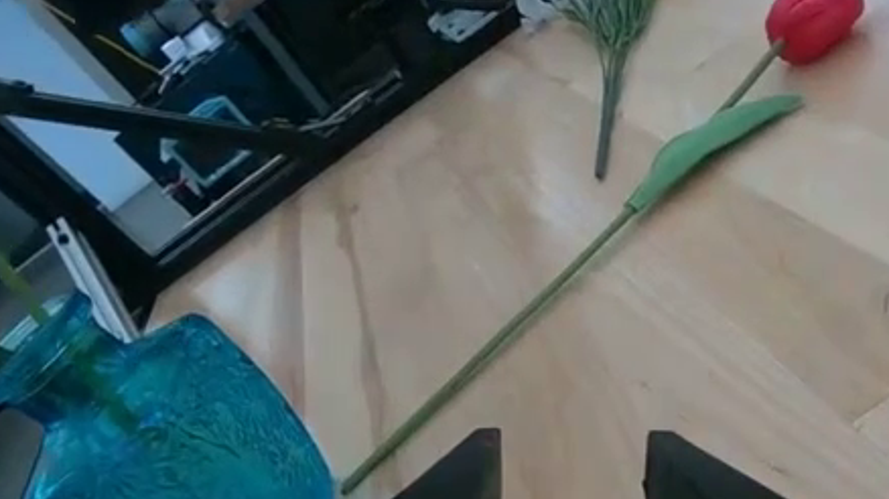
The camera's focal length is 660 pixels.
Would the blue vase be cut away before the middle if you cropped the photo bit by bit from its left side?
yes

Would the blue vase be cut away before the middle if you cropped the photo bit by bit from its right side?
no

